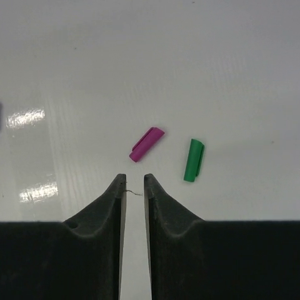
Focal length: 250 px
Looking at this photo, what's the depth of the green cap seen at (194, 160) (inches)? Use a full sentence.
The range from the camera to the green cap seen at (194, 160) is 9.5 in.
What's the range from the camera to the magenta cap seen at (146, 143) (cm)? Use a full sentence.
The magenta cap seen at (146, 143) is at a depth of 24.6 cm.
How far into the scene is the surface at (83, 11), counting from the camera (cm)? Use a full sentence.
The estimated depth of the surface at (83, 11) from the camera is 26.3 cm.
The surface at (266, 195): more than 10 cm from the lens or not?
yep
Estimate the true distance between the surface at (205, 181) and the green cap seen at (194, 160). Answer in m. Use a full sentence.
The green cap seen at (194, 160) lies at a distance from the surface at (205, 181) of about 0.026 m.
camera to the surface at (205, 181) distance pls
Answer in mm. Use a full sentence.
The distance from the camera to the surface at (205, 181) is 248 mm.
